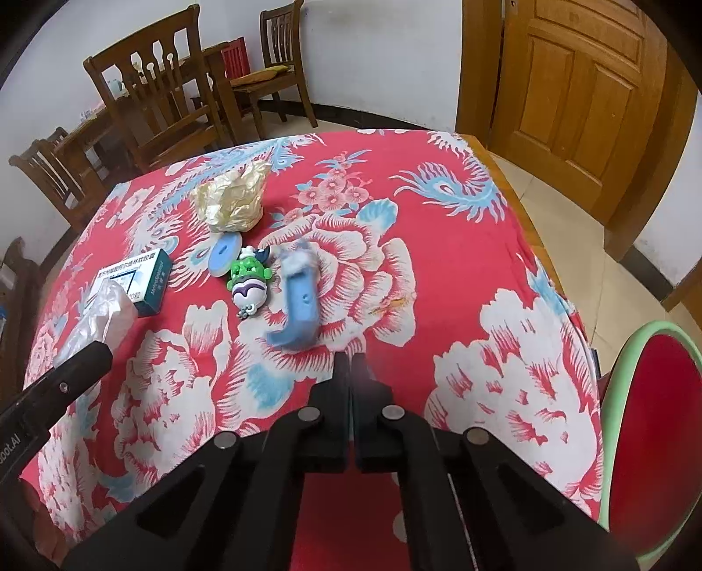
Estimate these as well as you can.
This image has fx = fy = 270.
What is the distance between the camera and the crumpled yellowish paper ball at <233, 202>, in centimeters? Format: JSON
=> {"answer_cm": 15.6}
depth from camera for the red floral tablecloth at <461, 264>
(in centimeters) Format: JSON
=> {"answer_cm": 15.8}
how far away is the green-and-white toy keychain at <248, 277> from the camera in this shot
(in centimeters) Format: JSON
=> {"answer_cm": 14.6}
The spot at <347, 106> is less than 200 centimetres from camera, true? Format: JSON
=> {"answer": true}
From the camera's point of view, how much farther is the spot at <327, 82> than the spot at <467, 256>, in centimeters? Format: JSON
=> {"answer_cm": 113.4}
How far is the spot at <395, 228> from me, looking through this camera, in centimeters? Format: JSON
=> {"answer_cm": 18.1}
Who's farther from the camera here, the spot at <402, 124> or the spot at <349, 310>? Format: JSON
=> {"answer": "spot at <402, 124>"}
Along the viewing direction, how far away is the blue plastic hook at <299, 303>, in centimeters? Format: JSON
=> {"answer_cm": 13.8}
